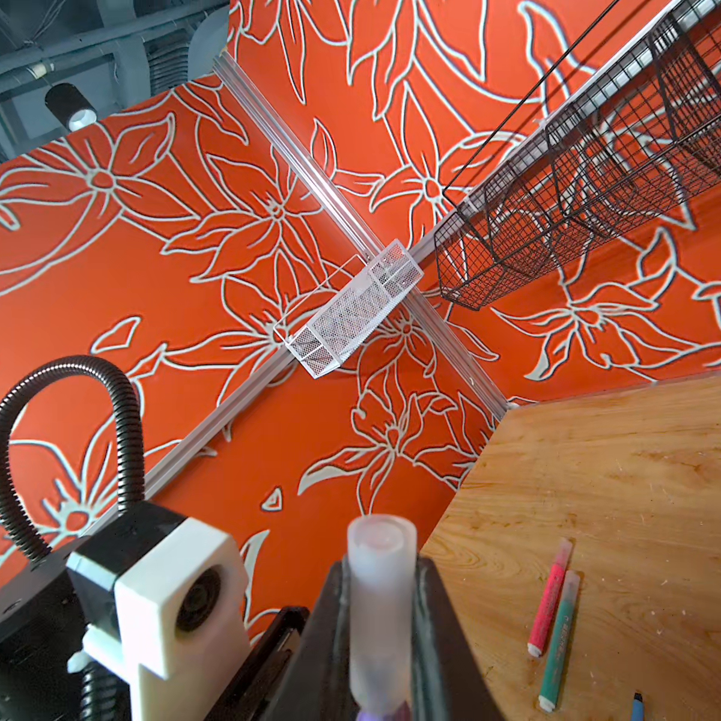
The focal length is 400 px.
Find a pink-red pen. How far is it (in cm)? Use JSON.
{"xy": [542, 624], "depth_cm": 45.3}
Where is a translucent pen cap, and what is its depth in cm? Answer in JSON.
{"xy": [381, 536], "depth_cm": 8.9}
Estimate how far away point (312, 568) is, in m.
0.713
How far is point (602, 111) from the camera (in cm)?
47.1
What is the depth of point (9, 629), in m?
0.164
